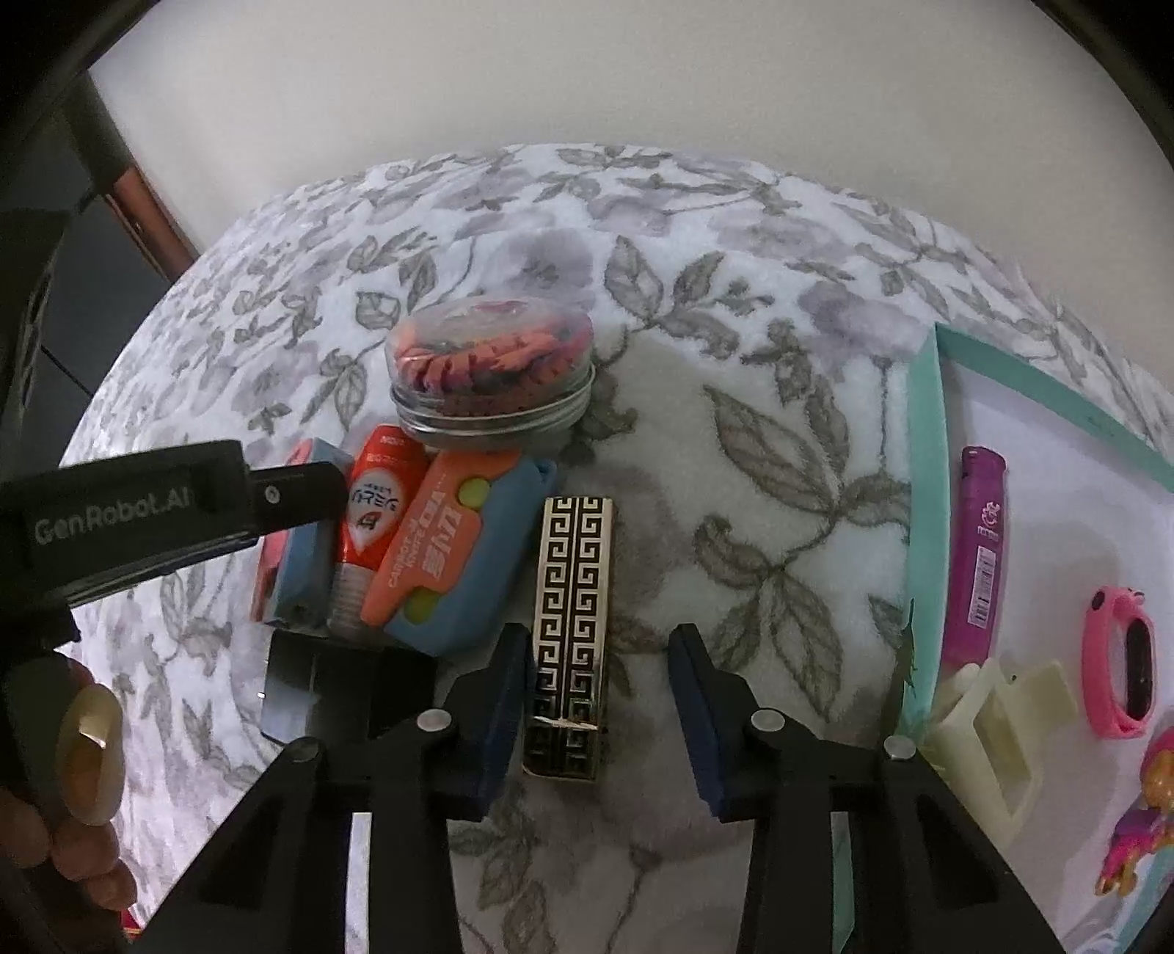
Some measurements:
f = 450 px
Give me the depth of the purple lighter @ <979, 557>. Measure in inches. 4.1 inches
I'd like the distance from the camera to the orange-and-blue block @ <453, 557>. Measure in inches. 4.8 inches
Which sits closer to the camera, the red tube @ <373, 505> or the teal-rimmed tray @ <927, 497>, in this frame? the teal-rimmed tray
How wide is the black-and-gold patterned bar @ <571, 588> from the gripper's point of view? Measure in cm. 2.0 centimetres
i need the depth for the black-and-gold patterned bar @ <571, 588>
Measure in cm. 11.9 centimetres
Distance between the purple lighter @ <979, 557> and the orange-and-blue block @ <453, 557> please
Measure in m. 0.161 metres
